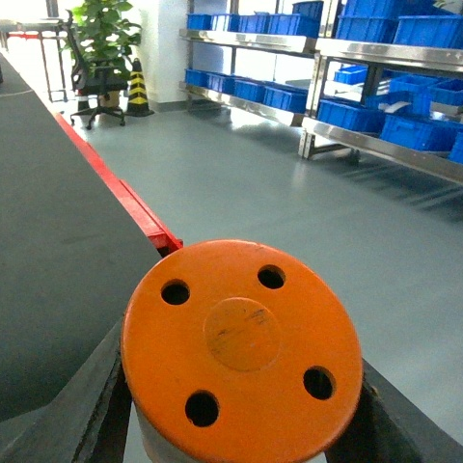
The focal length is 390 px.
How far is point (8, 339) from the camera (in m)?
0.385
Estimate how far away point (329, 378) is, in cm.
6.8
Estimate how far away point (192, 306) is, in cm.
7.2
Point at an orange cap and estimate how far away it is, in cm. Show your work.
Position in the image: (241, 351)
Edges: (122, 351), (360, 351)
Span in pixels = 360 − 122 = 238 px
Physical span ≈ 4.3 cm
Depth = focal length × physical span ÷ span in pixels = 390 × 4.3 ÷ 238 = 7.0 cm
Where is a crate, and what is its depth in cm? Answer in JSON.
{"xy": [364, 31], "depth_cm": 246.5}
